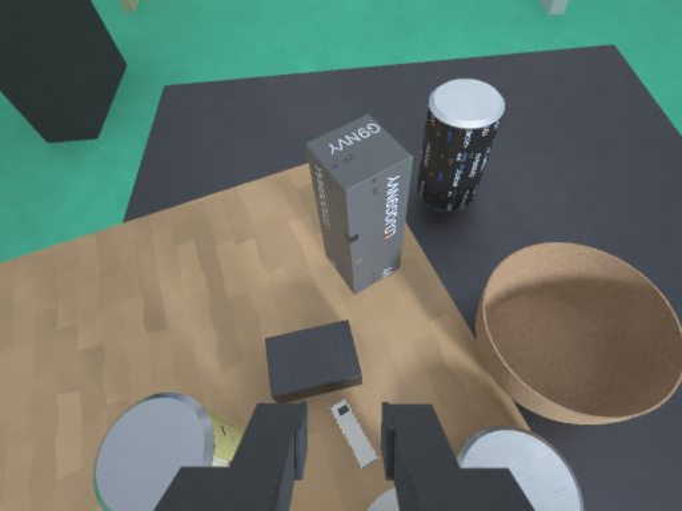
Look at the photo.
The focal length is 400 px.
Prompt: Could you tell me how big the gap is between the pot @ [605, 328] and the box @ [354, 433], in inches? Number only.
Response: 4.2

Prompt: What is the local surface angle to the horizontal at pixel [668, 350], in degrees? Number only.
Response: 87

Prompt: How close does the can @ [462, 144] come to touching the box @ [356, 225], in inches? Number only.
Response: 2.8

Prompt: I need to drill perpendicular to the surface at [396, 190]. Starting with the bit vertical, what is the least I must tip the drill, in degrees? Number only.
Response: 90

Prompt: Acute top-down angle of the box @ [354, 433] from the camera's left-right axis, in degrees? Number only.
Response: 60

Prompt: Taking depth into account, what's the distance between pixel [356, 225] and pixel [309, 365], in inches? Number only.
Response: 4.8

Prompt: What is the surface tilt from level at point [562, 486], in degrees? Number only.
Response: 0

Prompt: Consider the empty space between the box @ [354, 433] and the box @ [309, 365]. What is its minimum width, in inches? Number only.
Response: 0.4

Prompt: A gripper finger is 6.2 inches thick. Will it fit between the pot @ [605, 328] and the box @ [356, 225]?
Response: No

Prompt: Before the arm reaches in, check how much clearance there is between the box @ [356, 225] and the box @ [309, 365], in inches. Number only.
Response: 1.5

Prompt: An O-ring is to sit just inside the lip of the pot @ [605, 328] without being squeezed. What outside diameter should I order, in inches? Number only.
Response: 5.2

